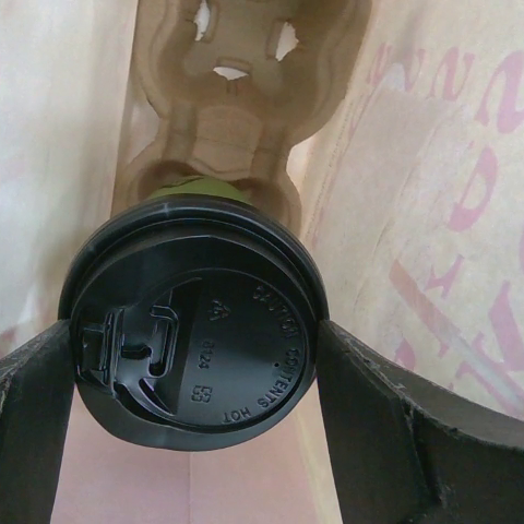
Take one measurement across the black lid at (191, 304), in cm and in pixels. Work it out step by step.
Physical span ~ 8.2 cm
Opposite edges: (163, 198), (229, 445)
Span in the image = sqrt((229 - 163)**2 + (445 - 198)**2) = 256 px
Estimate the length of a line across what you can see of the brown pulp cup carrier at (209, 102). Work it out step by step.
Physical span ~ 8.9 cm
Opposite edges: (146, 94), (328, 117)
Span in the image = sqrt((328 - 146)**2 + (117 - 94)**2) = 183 px
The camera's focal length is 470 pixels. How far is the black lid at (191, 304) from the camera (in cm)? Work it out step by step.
Depth = focal length * physical span / span in the image = 470 * 8.2 / 256 = 15.1 cm
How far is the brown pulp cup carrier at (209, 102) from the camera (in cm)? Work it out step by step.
Depth = focal length * physical span / span in the image = 470 * 8.9 / 183 = 22.9 cm
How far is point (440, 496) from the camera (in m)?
0.069
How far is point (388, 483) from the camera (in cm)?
8.8
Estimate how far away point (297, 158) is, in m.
0.245
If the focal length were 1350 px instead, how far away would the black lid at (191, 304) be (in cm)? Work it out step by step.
Depth = focal length * physical span / span in the image = 1350 * 8.2 / 256 = 43.2 cm
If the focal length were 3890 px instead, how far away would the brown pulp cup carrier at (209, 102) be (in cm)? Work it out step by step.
Depth = focal length * physical span / span in the image = 3890 * 8.9 / 183 = 189.2 cm
